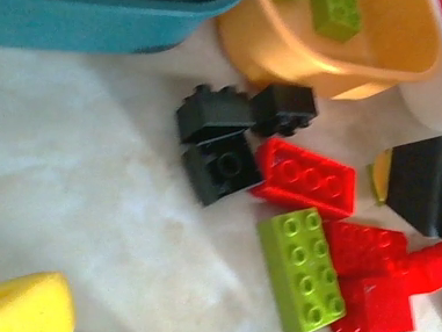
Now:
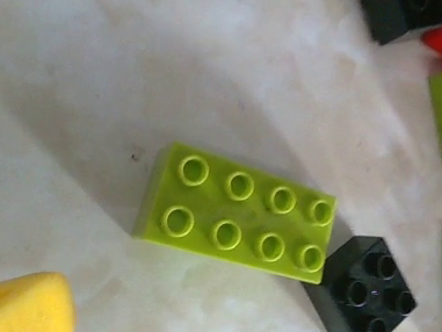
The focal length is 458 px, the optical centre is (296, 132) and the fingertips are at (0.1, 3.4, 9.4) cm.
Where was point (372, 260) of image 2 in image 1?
out of view
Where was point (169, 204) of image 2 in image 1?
out of view
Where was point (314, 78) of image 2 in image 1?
[142, 247]
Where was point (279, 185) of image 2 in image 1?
out of view
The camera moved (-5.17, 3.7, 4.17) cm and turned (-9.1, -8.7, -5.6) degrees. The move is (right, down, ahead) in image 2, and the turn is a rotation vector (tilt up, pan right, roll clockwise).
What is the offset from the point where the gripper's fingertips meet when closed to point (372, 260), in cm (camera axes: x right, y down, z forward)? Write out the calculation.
In image 1: out of view, so can't triangulate
Estimated depth ≈ 17.0 cm
Right of the camera = (x - centre x) × depth / focal length = (372 - 296) × 17.0 / 458 = 2.8 cm
Down from the camera = (y - centre y) × depth / focal length = (260 - 132) × 17.0 / 458 = 4.8 cm
From the fingertips = (right, down, depth) - fingertips = (2.8, 4.8, 17.0) - (0.1, 3.4, 9.4) = (2.7, 1.4, 7.6) cm
Between the fingers? no
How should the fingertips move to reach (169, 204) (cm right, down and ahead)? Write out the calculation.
In image 1: out of view, so can't triangulate
Estimated depth ≈ 13.9 cm
Right of the camera = (x - centre x) × depth / focal length = (169 - 296) × 13.9 / 458 = -3.9 cm
Down from the camera = (y - centre y) × depth / focal length = (204 - 132) × 13.9 / 458 = 2.2 cm
From the fingertips = (right, down, depth) - fingertips = (-3.9, 2.2, 13.9) - (0.1, 3.4, 9.4) = (-4.0, -1.2, 4.5) cm
Between the fingers? no
